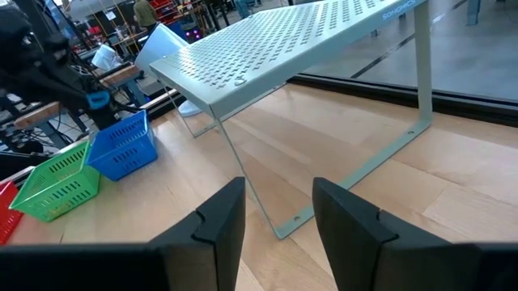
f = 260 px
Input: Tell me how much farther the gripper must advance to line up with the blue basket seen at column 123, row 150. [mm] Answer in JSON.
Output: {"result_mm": 321}
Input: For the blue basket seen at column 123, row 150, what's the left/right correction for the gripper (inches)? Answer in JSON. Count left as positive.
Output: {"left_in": 9.6}
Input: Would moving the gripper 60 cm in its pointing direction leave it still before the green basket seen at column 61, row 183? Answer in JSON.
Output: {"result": false}
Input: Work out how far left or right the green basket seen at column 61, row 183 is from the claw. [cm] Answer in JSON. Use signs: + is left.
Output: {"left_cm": 32.2}
